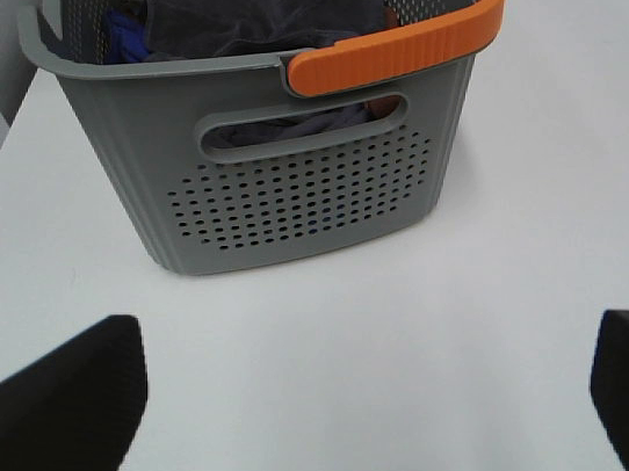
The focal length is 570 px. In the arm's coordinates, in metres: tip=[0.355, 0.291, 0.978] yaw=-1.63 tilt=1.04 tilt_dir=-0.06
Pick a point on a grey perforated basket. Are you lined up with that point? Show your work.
Grey perforated basket: pixel (303, 182)
Spot straight below the gripper: below the picture
Gap right in the picture: about -0.037 m
Gap up in the picture: about 0.183 m
Picture right, in the arm's axes = (cos(yaw), sin(yaw)) = (cos(-1.63), sin(-1.63)) = (-0.059, -0.998)
Picture up, in the arm's axes = (-sin(yaw), cos(yaw)) = (0.998, -0.059)
Move = gap right * picture right + gap up * picture up = -0.037 * (-0.059, -0.998) + 0.183 * (0.998, -0.059) = (0.185, 0.026) m
Target = tip + move = (0.355, 0.291) + (0.185, 0.026) = (0.540, 0.317) m
Distance to move = sqrt(0.185^2 + 0.026^2) = 0.187 m
Lined up (within 0.02 m)? 0.187 >= 0.02, so no
